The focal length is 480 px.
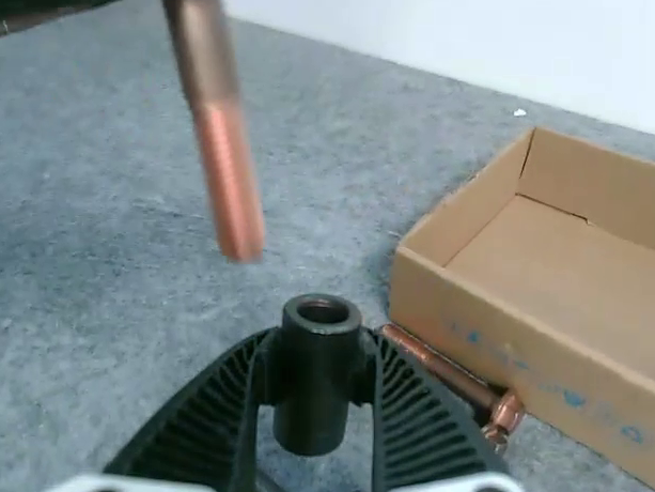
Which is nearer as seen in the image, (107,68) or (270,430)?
(270,430)

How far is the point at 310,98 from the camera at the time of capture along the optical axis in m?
0.446

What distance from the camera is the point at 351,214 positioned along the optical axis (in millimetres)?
322

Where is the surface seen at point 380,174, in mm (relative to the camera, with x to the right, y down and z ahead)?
(40, -53, 355)

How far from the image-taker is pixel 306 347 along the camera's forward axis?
0.112 m

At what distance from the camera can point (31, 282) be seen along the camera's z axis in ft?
0.924

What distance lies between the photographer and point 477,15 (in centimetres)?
43.0

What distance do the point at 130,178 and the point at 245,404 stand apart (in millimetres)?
301

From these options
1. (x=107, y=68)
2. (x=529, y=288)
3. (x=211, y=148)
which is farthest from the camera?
(x=107, y=68)

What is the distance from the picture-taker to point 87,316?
26.2 cm

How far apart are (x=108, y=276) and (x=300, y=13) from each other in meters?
0.399

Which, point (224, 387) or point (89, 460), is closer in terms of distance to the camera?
point (224, 387)

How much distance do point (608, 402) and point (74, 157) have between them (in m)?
0.382

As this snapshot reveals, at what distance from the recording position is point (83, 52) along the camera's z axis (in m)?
0.536

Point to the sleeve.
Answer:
(311, 401)

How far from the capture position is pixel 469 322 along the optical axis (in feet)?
0.680

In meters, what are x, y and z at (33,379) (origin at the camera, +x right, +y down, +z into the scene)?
(-0.140, 0.063, 0.235)

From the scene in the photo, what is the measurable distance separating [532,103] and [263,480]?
39.1cm
